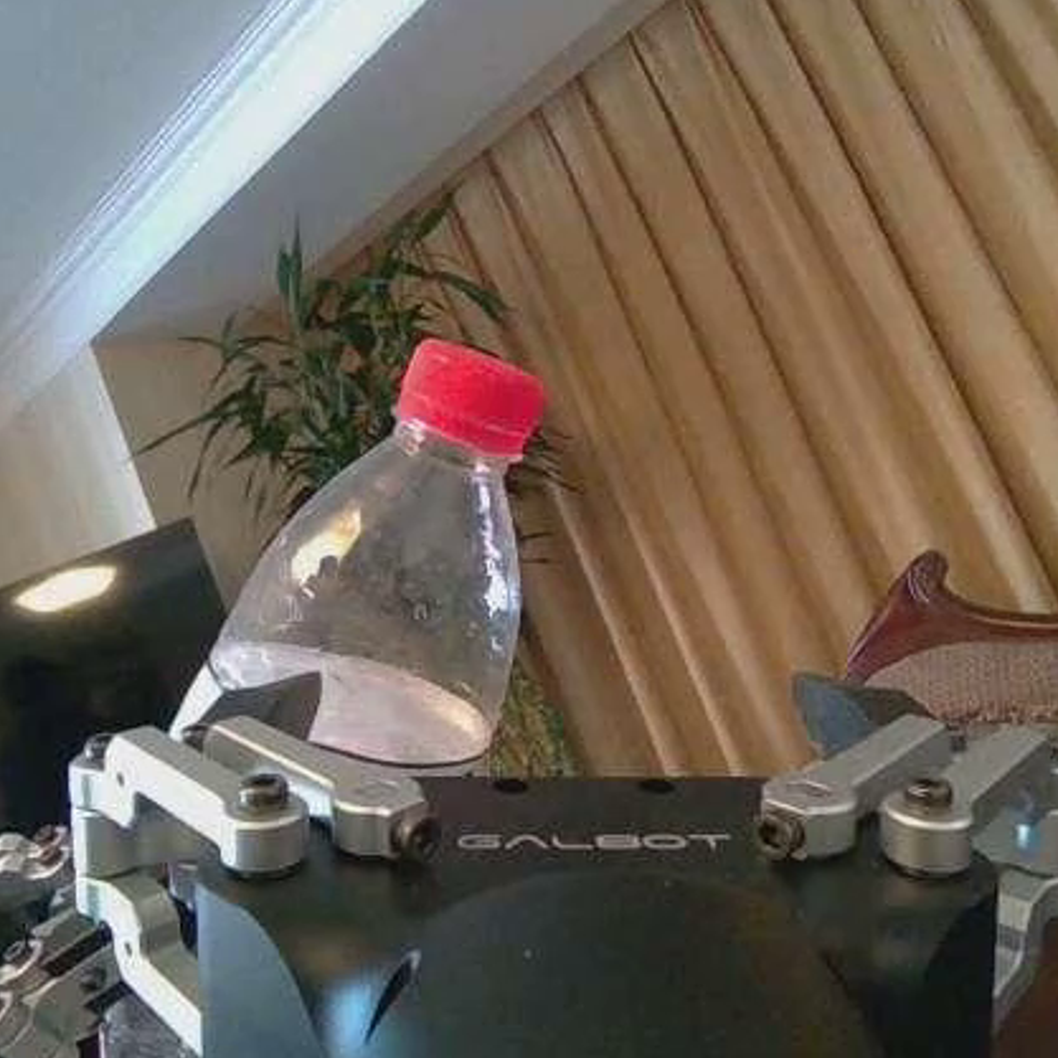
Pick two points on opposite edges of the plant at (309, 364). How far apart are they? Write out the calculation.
Real size ≈ 99.0 cm
Edge pixels: (191, 483), (427, 246)
Size in the image = √((427 − 191)² + (483 − 246)²) = 334 px
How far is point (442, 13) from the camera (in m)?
2.05
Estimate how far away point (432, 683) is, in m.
0.22
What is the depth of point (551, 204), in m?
2.78
